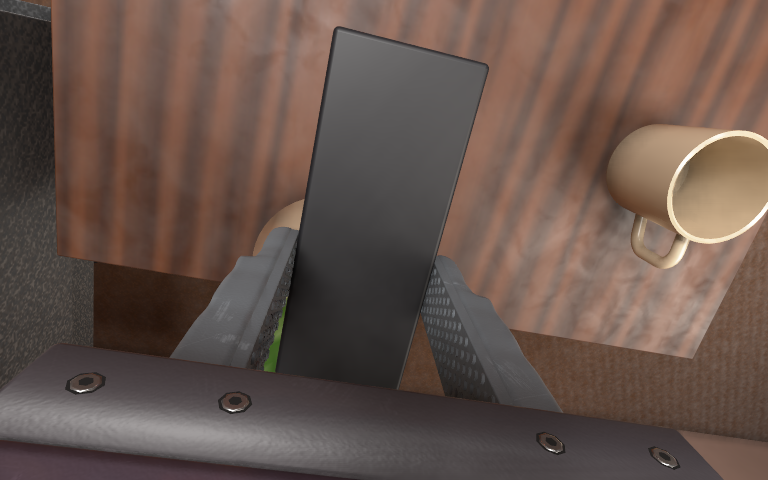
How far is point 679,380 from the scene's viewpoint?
4.970 feet

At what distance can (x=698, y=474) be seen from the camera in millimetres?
71

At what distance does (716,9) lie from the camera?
1.258ft

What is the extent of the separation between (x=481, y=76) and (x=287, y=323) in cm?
12.0

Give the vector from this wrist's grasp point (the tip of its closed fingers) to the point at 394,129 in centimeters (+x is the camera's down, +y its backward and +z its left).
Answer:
(-5.1, 3.1, -1.4)

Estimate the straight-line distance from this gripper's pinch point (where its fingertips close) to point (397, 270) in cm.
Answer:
2.0

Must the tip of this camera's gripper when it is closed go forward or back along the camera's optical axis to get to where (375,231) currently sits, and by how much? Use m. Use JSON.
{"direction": "back", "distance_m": 0.019}

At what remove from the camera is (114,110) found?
1.246 feet

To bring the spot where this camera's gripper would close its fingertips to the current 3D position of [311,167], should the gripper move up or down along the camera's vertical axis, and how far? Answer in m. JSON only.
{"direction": "up", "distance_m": 0.038}

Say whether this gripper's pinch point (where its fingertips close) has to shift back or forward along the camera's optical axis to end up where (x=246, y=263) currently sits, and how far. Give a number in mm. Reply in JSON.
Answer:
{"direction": "back", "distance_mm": 50}

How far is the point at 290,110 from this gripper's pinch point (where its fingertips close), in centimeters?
25.2

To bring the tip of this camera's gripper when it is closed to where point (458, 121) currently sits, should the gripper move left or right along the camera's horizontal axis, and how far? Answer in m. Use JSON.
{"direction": "right", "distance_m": 0.037}

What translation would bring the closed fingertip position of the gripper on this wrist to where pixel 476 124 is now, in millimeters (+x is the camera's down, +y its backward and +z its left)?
(-120, -218, -96)

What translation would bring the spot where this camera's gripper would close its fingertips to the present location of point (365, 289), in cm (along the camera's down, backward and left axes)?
(0.8, 1.1, -0.2)

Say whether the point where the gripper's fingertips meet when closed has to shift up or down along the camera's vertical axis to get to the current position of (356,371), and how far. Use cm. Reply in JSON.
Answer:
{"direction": "down", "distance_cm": 4.5}

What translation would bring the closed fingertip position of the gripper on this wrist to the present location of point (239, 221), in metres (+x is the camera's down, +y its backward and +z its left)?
(-0.030, -0.235, 0.131)

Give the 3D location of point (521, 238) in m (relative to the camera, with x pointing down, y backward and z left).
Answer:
(-0.002, -0.444, -0.141)

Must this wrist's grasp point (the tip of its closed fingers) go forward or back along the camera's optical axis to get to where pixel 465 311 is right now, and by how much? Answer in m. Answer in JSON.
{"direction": "back", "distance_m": 0.047}

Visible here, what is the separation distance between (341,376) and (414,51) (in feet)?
0.43

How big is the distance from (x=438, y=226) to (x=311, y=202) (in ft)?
0.16
